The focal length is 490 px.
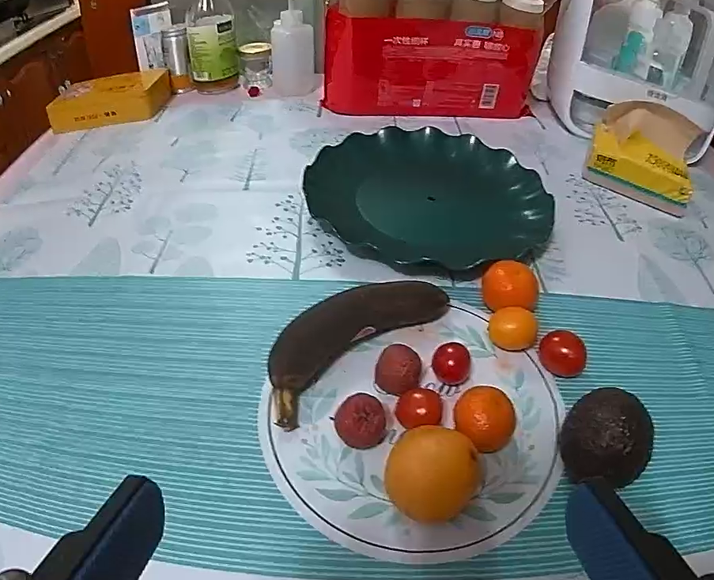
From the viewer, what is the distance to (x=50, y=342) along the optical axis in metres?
0.34

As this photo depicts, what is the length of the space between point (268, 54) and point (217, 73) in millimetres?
82

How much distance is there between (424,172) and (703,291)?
0.32 m

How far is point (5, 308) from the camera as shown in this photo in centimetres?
36.3

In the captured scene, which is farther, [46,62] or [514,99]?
[46,62]

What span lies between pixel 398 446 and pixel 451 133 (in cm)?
46.4

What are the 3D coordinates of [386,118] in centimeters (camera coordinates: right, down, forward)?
(3.8, -23.0, 62.1)

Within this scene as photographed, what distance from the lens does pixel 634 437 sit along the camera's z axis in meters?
0.23

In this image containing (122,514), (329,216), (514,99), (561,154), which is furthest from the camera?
(514,99)

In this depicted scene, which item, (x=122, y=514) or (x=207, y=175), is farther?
(x=207, y=175)

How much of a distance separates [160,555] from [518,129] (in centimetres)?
63.4

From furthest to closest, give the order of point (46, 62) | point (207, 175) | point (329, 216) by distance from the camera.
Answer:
point (46, 62), point (207, 175), point (329, 216)

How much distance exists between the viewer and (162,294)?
14.80 inches

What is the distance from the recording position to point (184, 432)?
288mm

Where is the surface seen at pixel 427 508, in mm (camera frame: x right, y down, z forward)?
(36, 110, 228)

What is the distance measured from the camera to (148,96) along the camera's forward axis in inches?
24.12

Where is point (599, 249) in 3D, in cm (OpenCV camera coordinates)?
(23.8, -4.5, 43.7)

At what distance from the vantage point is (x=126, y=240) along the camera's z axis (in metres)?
0.43

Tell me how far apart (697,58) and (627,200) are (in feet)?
0.92

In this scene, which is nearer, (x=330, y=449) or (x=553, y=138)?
(x=330, y=449)

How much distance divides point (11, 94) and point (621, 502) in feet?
6.28

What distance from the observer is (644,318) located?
1.226ft

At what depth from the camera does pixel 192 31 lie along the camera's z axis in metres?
0.61
